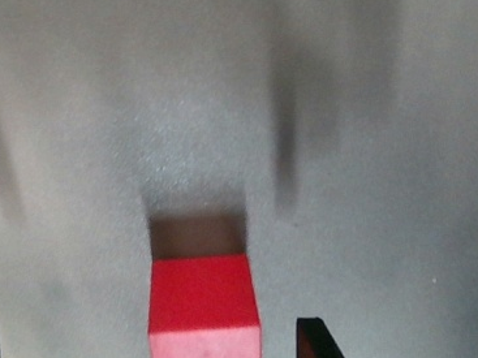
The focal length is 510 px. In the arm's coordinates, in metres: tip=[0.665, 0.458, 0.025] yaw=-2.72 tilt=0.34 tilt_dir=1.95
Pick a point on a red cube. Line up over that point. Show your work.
Red cube: pixel (205, 330)
Going straight down, the gripper lands at: (148, 327)
Gap right in the image ~ 0.018 m
Gap up in the image ~ 0.008 m
Image right, in the arm's axes = (cos(yaw), sin(yaw)) = (cos(-2.72), sin(-2.72)) = (-0.912, -0.409)
Image up, in the arm's axes = (-sin(yaw), cos(yaw)) = (0.409, -0.912)
Move = gap right * image right + gap up * image up = 0.018 * (-0.912, -0.409) + 0.008 * (0.409, -0.912) = (-0.013, -0.015) m
Goal = tip + move = (0.665, 0.458) + (-0.013, -0.015) = (0.652, 0.443) m
Length of the move = sqrt((-0.013)**2 + (-0.015)**2) = 0.01985 m
Lined up already (within 0.02 m)? 0.01985 < 0.02, so yes
